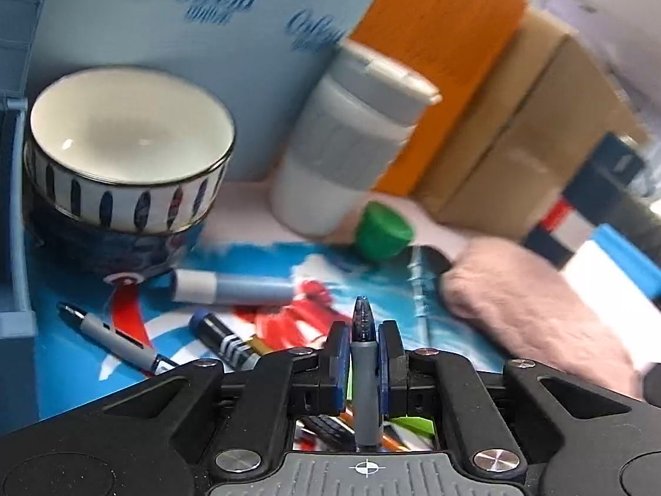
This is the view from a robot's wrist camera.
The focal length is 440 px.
To set a cup down as far from the pink knitted cloth located at [532, 306] as possible, which side of the image should it go on, right or left? left
Which direction, left or right, would a camera pan that heads toward the orange box located at [444, 18]? right
Does a leftward nudge carry the pink knitted cloth located at [532, 306] toward the centre or away from the centre of the image? toward the centre
